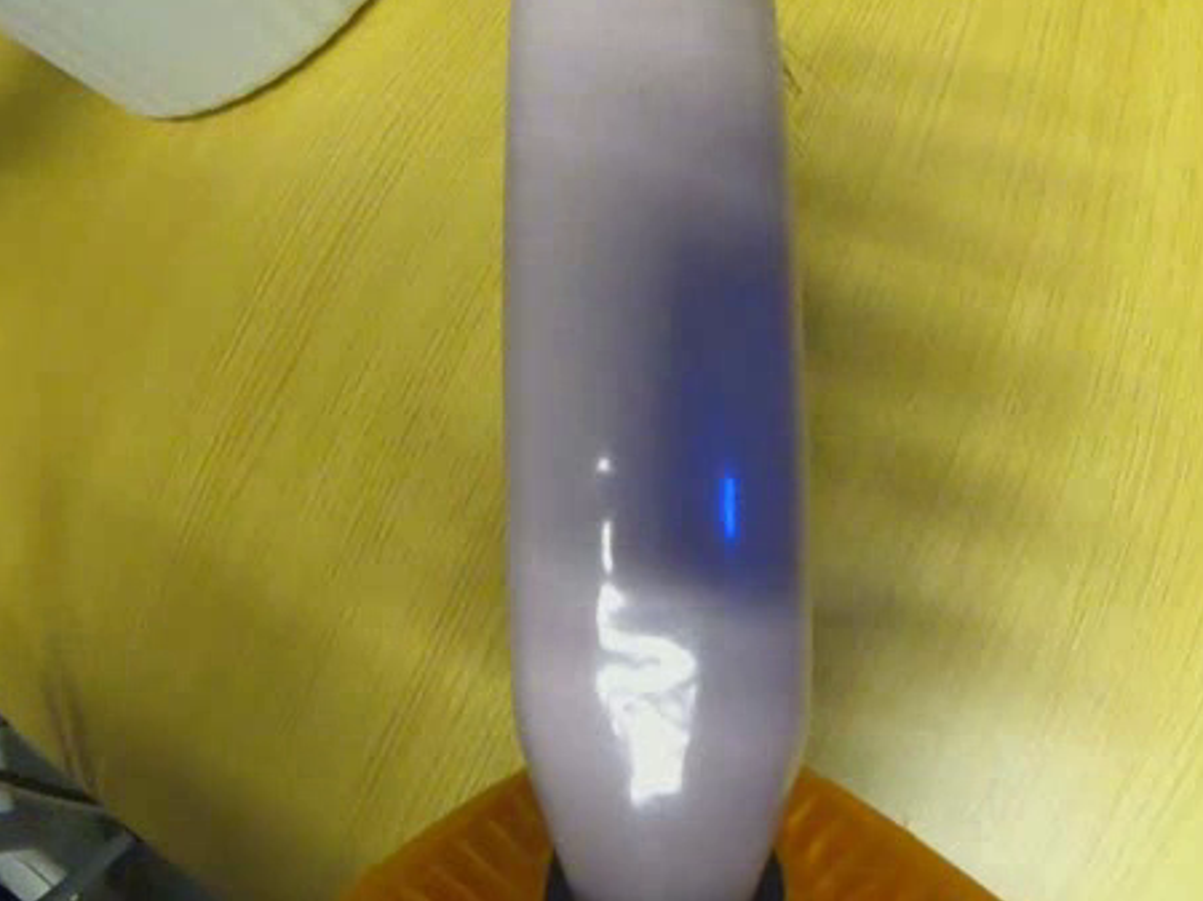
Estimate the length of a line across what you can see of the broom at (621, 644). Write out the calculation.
Physical size ≈ 3.4 cm
Opposite edges: (511, 649), (808, 637)
Size in the image = √((808 − 511)² + (649 − 637)²) = 297 px
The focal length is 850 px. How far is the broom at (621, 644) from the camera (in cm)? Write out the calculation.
Distance = focal length × physical size / size in the image = 850 × 3.4 / 297 = 9.7 cm
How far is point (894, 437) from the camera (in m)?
0.20
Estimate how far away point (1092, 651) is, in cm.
18.3
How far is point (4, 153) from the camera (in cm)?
26.6
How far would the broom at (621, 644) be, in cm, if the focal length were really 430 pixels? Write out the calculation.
Distance = focal length × physical size / size in the image = 430 × 3.4 / 297 = 4.9 cm
